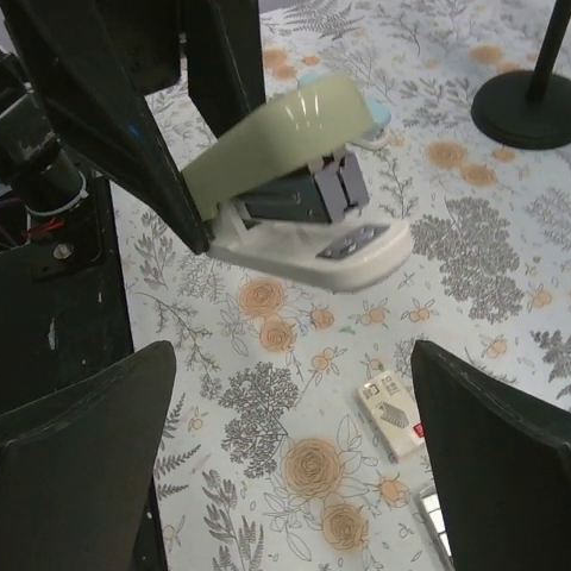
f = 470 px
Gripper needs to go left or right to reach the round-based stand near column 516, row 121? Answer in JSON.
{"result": "right"}

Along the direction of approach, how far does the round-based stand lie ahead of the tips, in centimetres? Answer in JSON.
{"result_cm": 34}

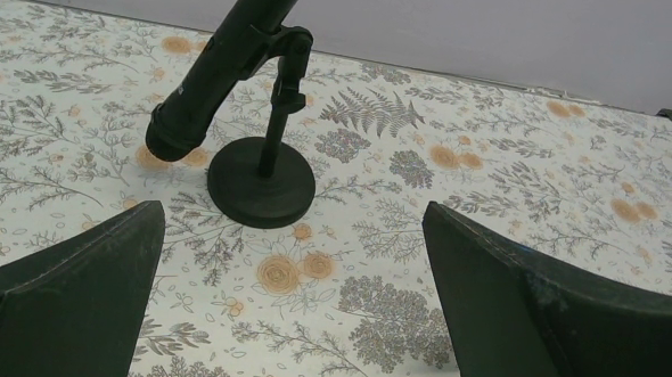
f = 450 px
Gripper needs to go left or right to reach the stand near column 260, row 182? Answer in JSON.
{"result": "left"}

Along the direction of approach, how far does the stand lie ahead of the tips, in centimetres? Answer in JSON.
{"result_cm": 19}

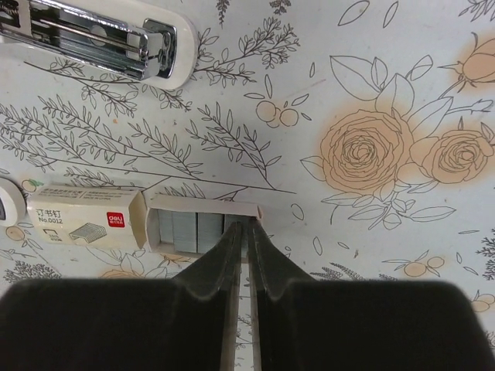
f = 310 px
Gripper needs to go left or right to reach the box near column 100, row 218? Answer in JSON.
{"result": "left"}

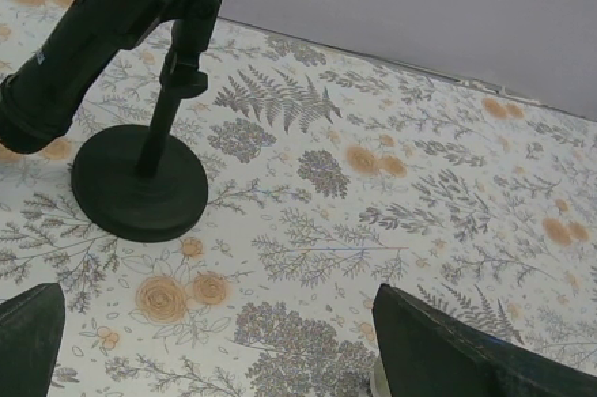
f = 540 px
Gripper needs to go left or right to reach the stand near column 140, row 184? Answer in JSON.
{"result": "left"}

